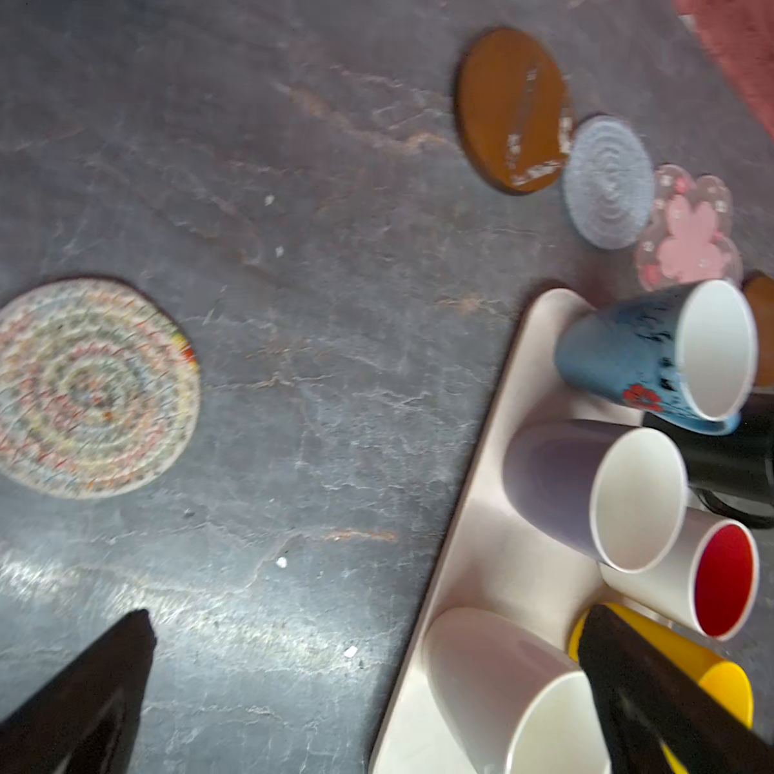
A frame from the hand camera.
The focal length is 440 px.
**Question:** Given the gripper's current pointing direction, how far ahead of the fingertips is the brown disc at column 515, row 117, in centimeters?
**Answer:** Something like 31.1 cm.

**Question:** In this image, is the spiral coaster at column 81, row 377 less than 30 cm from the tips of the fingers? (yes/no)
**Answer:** yes

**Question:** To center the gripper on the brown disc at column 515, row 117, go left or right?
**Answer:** From what I can see, right.

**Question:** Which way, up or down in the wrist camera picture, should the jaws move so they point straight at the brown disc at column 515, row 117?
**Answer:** That's a move up.

